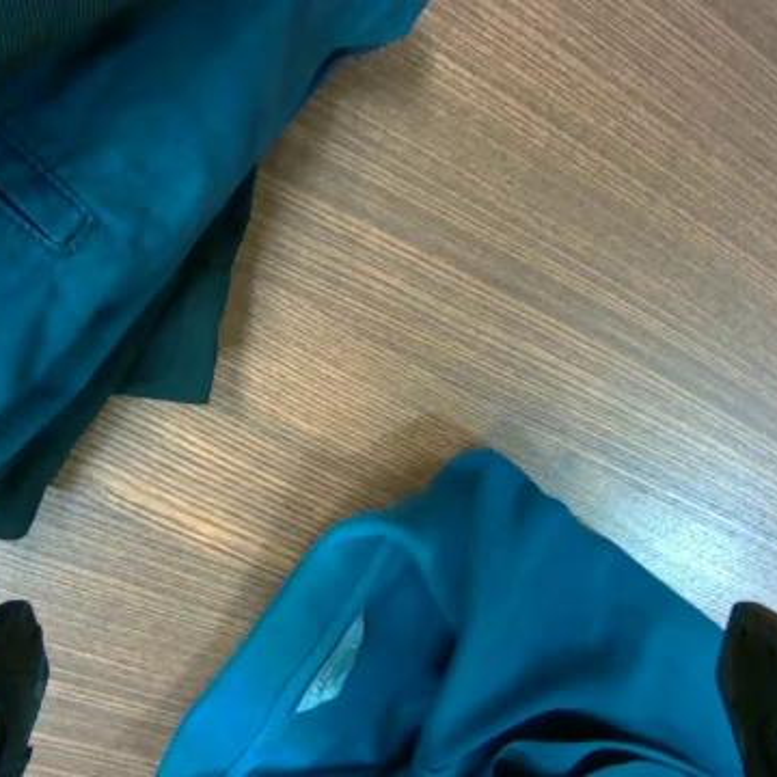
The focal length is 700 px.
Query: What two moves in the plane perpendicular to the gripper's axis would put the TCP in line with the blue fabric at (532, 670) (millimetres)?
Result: 54 right, then 133 down
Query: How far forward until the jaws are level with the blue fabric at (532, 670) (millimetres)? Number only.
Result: 115
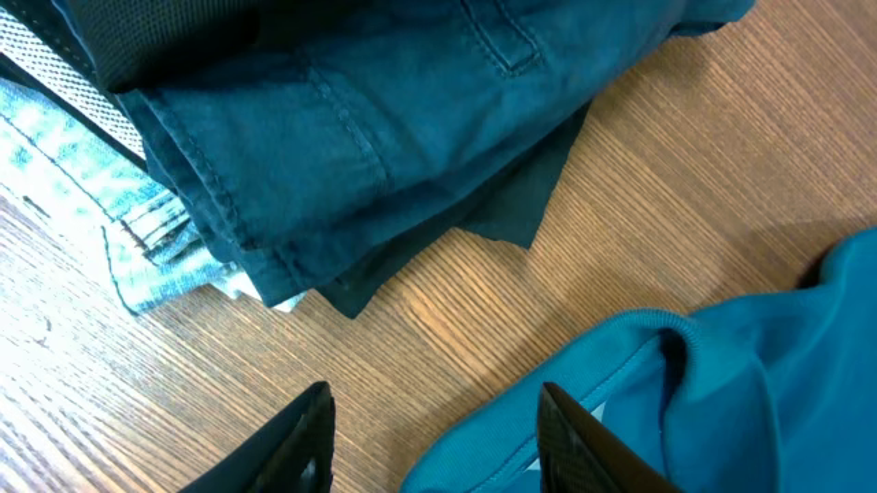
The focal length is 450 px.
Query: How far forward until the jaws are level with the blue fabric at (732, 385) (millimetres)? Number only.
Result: 82
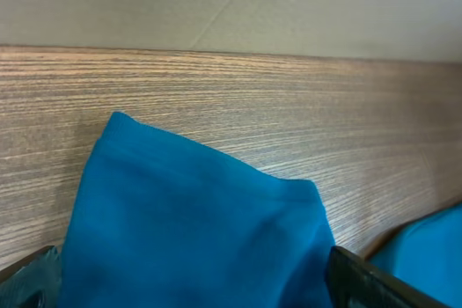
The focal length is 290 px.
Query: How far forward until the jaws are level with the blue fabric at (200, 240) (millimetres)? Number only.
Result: 63
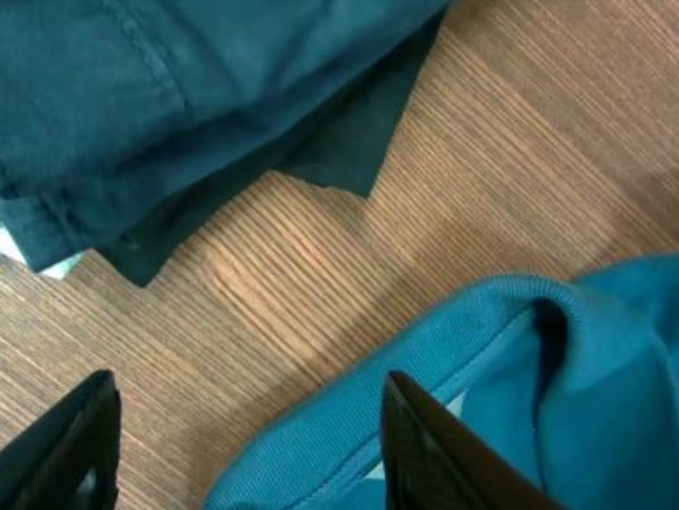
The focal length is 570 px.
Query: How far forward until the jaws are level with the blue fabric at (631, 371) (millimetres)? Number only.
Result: 83
